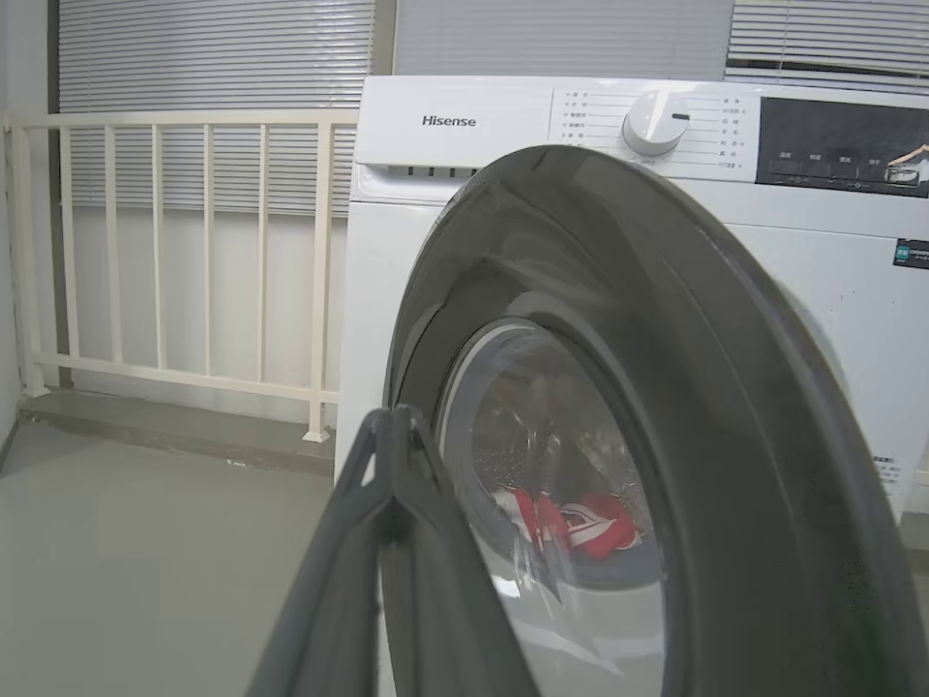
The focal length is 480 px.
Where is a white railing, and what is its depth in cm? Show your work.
Pixel: (254, 388)
Edges: (181, 110), (181, 383)
Size in pixels = 383 - 110 = 273 px
Actual size ≈ 67.4 cm
Depth = focal length * actual size / size in pixels = 480 * 67.4 / 273 = 118.5 cm
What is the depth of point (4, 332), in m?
1.144
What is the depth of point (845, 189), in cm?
39.6
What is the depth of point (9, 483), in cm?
99.3
